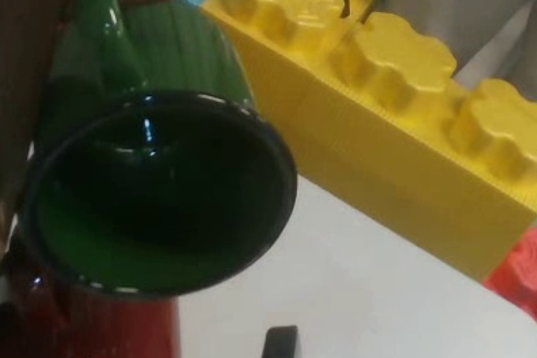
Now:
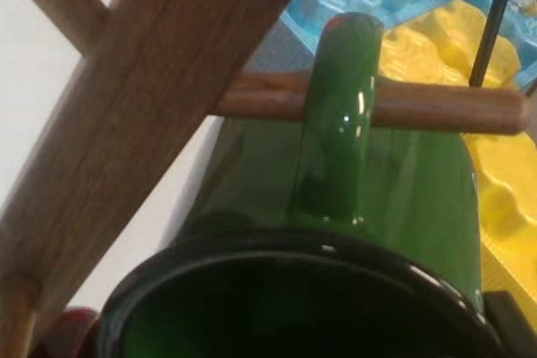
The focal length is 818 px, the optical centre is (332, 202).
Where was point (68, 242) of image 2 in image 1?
[5, 139]
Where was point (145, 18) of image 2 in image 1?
out of view
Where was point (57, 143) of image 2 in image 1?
out of view
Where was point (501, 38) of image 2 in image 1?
out of view
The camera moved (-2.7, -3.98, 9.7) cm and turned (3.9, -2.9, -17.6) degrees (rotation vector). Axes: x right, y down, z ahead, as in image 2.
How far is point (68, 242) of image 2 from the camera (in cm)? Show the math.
In image 1: (5, 139)
Lens distortion: small
With the camera's turn undone = (5, 139) rotated by (-3.9, 2.9, 17.6) degrees = (78, 107)
Parallax in y = 107 − 242 = -135 px
Pixels from centre = 107 − 202 = -95 px
Depth = (focal length × move down − pixels from centre × move ahead) ÷ parallax = (818 × (-3.98) − (-95) × 9.7) ÷ (-135) = (-3255.64 − (-921.5)) ÷ (-135) = -2334.14 ÷ (-135) = 17.3 cm
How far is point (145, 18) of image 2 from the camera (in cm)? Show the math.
In image 1: out of view, so can't triangulate
Depth ≈ 13.8 cm
